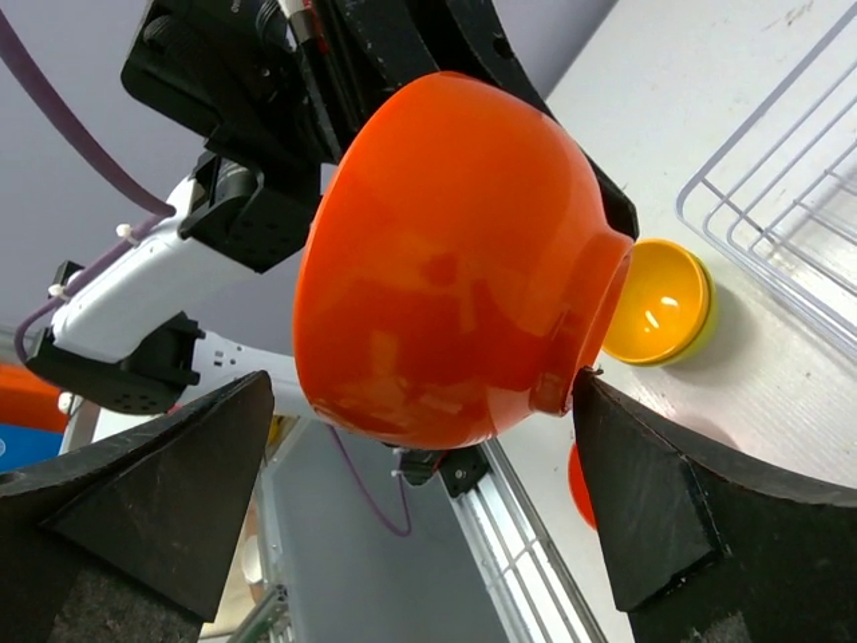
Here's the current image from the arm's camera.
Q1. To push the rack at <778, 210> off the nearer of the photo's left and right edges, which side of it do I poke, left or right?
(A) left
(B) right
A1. A

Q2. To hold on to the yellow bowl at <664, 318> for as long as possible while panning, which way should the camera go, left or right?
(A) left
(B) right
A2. B

